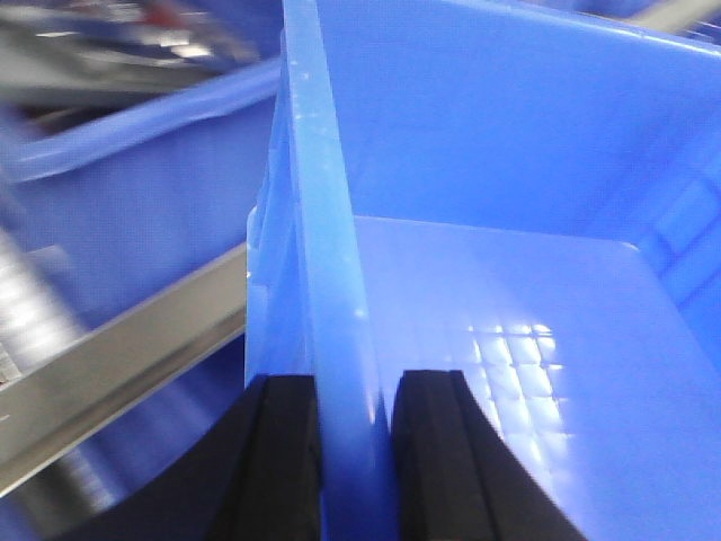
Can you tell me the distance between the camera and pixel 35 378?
0.371 metres

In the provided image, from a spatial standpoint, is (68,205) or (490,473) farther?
(68,205)

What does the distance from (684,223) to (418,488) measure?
15.31 inches

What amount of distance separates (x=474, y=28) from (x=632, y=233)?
9.21 inches

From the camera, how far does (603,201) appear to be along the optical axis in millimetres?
399

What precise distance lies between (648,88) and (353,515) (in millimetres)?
318

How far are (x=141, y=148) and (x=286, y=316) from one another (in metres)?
0.193

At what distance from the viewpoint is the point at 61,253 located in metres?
0.340

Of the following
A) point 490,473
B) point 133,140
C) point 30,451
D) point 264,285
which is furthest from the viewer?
point 30,451

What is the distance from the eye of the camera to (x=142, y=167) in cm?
33.0

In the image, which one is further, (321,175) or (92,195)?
(92,195)

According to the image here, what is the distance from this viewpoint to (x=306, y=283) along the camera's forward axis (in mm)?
119

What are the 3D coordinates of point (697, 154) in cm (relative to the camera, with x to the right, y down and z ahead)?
(23.0, -5.9, 36.9)

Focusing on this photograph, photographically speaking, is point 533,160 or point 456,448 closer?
point 456,448

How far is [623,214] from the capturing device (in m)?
0.412

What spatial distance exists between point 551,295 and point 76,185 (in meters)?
0.303

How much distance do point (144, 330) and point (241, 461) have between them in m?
0.358

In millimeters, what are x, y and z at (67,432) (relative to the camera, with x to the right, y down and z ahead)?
(-199, 133, 393)

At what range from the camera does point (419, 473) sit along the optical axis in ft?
0.260

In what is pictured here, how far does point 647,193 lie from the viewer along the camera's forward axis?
398 millimetres

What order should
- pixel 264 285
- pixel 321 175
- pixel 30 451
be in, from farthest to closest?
1. pixel 30 451
2. pixel 264 285
3. pixel 321 175

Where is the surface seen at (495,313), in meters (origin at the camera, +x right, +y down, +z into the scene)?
(0.094, 0.045, 0.357)

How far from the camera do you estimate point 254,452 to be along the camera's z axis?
0.084m
